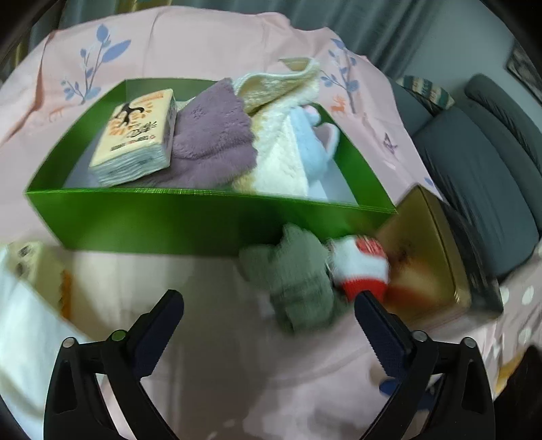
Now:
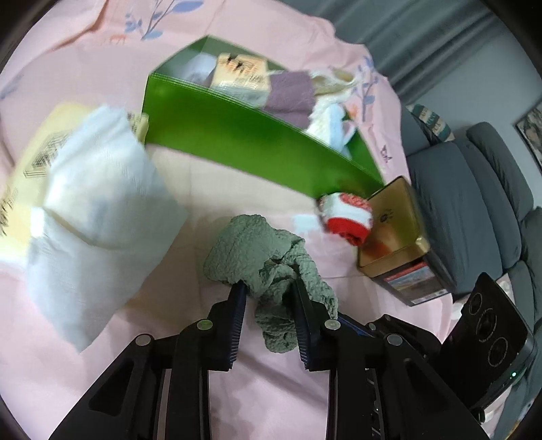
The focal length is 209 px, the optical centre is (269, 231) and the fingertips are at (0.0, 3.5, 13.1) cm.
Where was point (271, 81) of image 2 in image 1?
[176, 120]
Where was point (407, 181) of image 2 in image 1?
[424, 191]
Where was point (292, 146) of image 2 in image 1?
[225, 206]
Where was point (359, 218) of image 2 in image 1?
[374, 271]
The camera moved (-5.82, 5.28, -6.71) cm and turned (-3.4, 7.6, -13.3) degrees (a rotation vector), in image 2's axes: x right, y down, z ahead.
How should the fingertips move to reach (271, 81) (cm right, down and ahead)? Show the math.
In image 1: (176, 120)
Lens distortion: too large to triangulate
Estimated depth: about 16.7 cm
Right of the camera: about 0.2 cm
Down from the camera: about -14.8 cm
From the fingertips = (right, down, depth) - fingertips = (0.2, -14.8, 16.7) - (0.0, 3.5, 13.1) = (0.2, -18.3, 3.6) cm
Is that point where the fingertips would close? no
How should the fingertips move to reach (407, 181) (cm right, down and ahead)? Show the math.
In image 1: (424, 191)
Lens distortion: too large to triangulate
Estimated depth: about 23.7 cm
Right of the camera: about 19.1 cm
Down from the camera: about -6.8 cm
From the fingertips = (right, down, depth) - fingertips = (19.1, -6.8, 23.7) - (0.0, 3.5, 13.1) = (19.1, -10.3, 10.6) cm
Is that point where the fingertips would close? no
